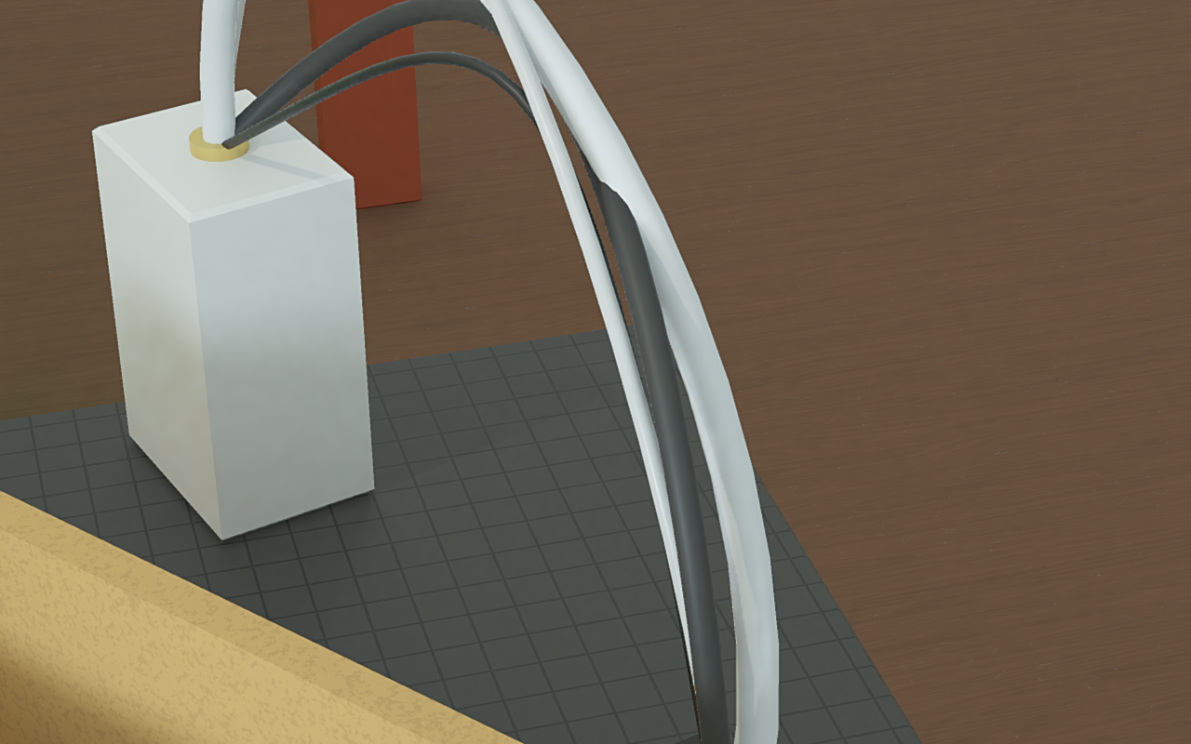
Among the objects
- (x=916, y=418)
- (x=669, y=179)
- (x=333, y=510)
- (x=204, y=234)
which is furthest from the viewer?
(x=669, y=179)

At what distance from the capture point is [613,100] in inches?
124.74

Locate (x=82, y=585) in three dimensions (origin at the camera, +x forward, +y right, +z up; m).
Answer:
(0.726, -0.140, -0.058)

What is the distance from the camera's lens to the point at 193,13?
341.1 cm

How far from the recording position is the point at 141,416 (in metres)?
0.98

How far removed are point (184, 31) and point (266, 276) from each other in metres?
2.52

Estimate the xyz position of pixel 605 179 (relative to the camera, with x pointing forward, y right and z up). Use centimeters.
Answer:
(71.6, 0.3, 5.2)

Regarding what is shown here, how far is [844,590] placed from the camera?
2.31m

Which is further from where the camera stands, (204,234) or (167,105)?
(167,105)

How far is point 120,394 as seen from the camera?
2.60 meters

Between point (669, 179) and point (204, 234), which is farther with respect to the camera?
point (669, 179)

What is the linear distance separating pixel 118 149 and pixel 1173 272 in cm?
201.8

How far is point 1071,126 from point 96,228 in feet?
3.67

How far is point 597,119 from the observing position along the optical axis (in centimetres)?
71.8

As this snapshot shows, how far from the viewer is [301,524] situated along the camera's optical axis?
0.95 meters

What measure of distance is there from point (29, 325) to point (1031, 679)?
1.12 m

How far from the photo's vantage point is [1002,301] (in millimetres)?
2740

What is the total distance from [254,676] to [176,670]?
0.106 ft

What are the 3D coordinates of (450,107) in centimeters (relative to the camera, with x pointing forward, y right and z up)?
(315.9, -17.2, 31.4)

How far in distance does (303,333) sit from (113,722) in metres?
0.21

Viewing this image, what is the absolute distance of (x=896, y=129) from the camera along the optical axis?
3091mm

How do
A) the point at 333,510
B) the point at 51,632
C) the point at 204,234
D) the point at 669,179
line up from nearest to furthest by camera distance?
the point at 51,632 < the point at 204,234 < the point at 333,510 < the point at 669,179

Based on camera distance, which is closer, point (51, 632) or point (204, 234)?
point (51, 632)
